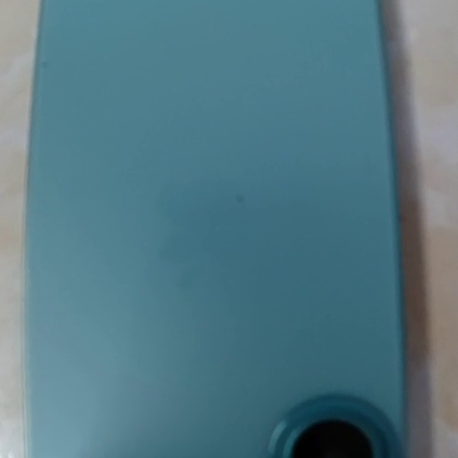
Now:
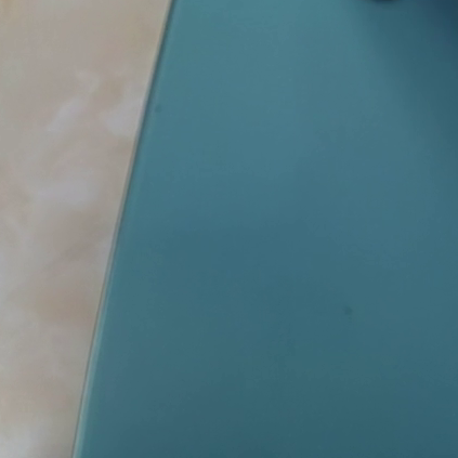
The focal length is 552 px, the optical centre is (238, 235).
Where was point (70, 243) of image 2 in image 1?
[13, 181]
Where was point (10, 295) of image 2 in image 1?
out of view
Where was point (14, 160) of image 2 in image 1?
out of view
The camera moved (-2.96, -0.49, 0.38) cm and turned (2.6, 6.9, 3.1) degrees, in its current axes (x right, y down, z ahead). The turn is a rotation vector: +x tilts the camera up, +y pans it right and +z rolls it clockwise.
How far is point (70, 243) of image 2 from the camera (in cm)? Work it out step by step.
In image 1: (13, 181)
Lens distortion: too large to triangulate
Depth ~ 10.3 cm
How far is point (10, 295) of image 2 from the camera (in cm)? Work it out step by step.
In image 1: out of view, so can't triangulate
Depth ~ 10.1 cm
